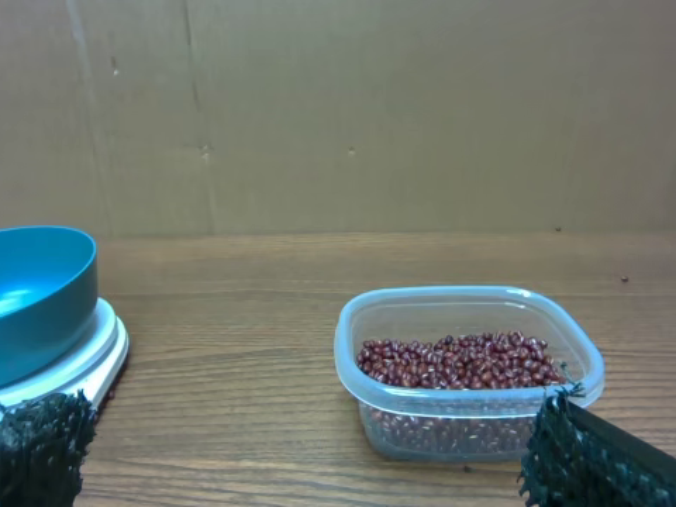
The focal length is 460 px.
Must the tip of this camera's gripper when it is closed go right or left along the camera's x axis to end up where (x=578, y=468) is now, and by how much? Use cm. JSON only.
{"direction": "right", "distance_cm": 4.7}

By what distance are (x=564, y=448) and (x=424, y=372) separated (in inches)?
9.10

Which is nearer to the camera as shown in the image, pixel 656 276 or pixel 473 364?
pixel 473 364

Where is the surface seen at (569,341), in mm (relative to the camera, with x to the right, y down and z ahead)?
(150, 57, 304)

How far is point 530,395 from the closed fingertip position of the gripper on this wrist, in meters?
0.20

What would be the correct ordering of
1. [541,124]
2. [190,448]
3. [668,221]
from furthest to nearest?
[668,221] → [541,124] → [190,448]

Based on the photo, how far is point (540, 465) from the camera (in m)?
0.10

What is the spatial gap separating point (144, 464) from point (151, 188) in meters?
0.41

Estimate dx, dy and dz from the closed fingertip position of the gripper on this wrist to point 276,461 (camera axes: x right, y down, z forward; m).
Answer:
(-0.036, 0.103, 0.205)

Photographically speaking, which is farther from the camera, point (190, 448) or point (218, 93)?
point (218, 93)

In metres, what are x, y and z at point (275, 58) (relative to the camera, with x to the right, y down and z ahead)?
(-0.076, -0.234, 0.543)

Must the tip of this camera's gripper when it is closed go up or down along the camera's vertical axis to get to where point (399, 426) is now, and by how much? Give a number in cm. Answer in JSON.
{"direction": "down", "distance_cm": 6.7}

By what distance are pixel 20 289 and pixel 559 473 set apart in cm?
45.3

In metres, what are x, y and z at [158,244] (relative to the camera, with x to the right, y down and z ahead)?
(-0.245, -0.013, 0.612)

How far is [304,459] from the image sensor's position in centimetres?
30.1

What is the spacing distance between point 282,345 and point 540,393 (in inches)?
8.80

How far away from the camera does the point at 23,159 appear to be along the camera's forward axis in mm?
594

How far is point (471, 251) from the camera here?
0.58 meters

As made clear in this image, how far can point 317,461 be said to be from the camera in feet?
0.99

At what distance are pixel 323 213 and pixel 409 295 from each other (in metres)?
0.30

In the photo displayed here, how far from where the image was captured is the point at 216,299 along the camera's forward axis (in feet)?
1.58

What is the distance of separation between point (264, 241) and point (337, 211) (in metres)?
0.11

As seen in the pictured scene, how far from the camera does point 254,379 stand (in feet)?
1.21

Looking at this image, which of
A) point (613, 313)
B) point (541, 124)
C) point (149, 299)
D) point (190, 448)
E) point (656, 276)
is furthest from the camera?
point (541, 124)

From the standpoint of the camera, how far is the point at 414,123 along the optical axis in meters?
0.58

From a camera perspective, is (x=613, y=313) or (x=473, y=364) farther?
(x=613, y=313)

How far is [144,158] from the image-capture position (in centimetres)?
59.5
